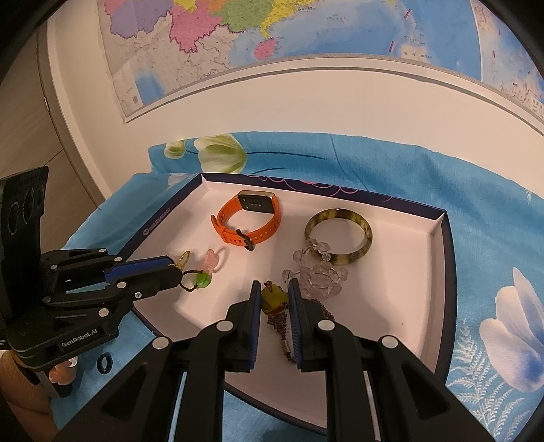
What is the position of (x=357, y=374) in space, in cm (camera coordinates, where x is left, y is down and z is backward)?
(-2.7, 4.4, -5.2)

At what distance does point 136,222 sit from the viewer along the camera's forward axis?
26.8cm

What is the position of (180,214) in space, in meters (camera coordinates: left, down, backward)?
(0.119, -0.027, -0.249)

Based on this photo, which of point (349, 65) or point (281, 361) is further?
point (349, 65)

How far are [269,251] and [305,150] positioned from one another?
0.157 metres

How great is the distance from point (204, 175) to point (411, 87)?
29.0cm

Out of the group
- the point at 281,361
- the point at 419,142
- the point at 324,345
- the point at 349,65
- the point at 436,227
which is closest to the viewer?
the point at 324,345

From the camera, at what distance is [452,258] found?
11.1 cm

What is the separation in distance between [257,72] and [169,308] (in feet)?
1.015

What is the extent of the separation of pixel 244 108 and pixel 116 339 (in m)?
0.349

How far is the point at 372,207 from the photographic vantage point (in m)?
0.180

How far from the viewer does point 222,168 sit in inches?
14.27

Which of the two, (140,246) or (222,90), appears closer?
(140,246)

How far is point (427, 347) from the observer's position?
0.318ft

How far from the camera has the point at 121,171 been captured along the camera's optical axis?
0.683 meters

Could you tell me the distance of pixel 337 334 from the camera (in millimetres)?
72

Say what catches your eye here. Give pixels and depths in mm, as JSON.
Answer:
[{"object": "tray", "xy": [439, 217], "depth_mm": 147}, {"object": "green charm", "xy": [201, 279], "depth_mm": 170}, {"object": "amber pendant", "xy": [274, 299], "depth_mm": 117}]

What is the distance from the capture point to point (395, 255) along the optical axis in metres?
0.157
